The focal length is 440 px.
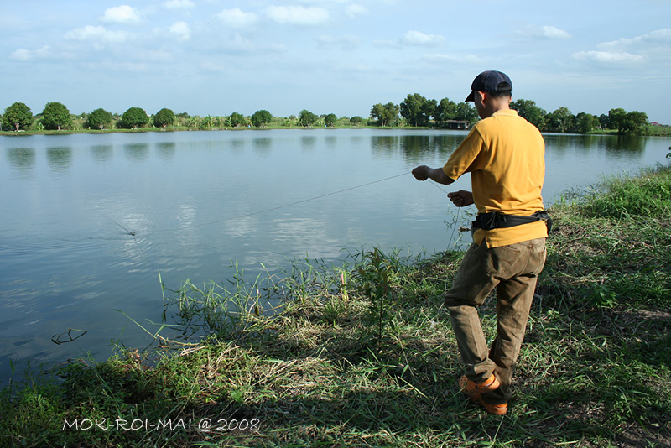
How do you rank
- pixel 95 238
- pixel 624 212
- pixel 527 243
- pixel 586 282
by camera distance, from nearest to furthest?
1. pixel 527 243
2. pixel 586 282
3. pixel 624 212
4. pixel 95 238

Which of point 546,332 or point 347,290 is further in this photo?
point 347,290

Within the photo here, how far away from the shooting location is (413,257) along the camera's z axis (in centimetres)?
649

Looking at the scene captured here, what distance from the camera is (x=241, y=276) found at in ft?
17.7

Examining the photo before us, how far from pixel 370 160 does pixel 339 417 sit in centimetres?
1890

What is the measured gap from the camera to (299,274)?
18.7 ft

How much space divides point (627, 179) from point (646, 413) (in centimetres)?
930

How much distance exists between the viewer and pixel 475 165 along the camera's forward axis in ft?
8.15

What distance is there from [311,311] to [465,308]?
2.14m

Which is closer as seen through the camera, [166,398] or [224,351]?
[166,398]

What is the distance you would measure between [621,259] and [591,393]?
2.34m

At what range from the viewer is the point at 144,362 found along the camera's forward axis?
3.80 metres

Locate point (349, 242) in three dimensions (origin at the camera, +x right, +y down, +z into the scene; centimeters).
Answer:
(23, 32, 730)

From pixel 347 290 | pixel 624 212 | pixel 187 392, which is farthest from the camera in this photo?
pixel 624 212

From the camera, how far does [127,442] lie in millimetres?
2520

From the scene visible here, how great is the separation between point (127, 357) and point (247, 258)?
2896 mm

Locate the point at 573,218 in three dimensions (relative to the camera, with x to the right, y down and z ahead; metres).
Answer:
(3.63, -0.08, 6.65)

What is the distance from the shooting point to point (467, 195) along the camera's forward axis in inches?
113

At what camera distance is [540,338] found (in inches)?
130

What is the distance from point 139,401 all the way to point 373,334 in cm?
173

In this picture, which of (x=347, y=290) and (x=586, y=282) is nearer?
(x=586, y=282)

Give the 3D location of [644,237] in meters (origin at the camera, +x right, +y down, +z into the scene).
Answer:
(3.55, 0.15, 5.01)

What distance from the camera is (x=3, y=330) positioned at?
14.5ft
